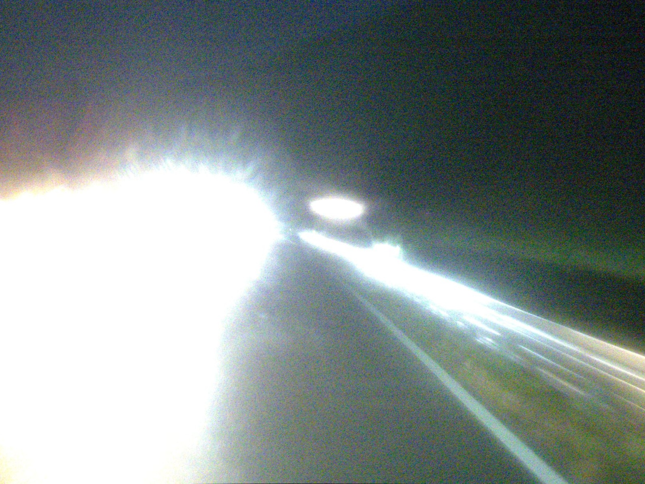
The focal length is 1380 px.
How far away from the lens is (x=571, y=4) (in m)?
38.0

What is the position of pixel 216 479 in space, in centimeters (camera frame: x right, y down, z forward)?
(-63, 140, 823)

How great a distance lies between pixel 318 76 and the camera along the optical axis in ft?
257

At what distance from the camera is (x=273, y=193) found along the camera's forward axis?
7879 centimetres

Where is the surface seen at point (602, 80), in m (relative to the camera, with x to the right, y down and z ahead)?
(6.70, -3.84, 33.06)

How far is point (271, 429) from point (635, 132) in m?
19.9

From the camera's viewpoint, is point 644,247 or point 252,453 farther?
point 644,247

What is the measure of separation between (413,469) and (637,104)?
64.6 feet

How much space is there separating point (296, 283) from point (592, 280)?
59.4 metres

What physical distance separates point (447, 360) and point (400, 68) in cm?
6379

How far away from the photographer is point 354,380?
43.9 feet

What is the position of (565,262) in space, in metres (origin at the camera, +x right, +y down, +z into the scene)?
(4.21, 0.35, 23.96)

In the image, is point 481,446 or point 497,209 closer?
point 481,446

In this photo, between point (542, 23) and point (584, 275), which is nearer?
point (584, 275)

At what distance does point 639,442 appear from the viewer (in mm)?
8622

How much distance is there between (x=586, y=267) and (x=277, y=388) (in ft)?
35.8

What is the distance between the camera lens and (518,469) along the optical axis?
877 cm

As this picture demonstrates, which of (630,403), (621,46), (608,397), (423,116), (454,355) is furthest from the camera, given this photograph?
(423,116)

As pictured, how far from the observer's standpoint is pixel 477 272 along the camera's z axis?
103 ft

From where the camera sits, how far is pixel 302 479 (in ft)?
27.2

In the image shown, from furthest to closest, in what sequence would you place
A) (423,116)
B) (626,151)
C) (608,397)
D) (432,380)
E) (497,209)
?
(423,116) > (497,209) > (626,151) > (432,380) > (608,397)

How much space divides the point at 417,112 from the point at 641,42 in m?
45.9

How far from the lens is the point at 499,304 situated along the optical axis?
23.5 metres
